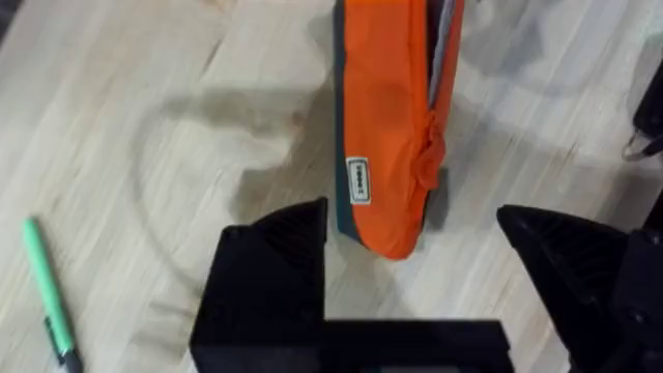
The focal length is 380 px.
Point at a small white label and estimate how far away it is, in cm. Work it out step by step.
Location: (355, 162)
Edge pixels: (356, 158), (360, 203)
Span in pixels = √((360 - 356)² + (203 - 158)²) = 45 px
Physical span ≈ 3.6 cm
Depth = focal length × physical span / span in pixels = 380 × 3.6 / 45 = 30.4 cm
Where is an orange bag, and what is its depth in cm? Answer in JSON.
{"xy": [395, 77], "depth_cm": 25.5}
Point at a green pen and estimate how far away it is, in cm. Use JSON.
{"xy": [58, 330], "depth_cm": 30.4}
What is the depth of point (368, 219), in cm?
29.5
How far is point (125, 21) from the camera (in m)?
0.303
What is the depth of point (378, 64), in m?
0.268
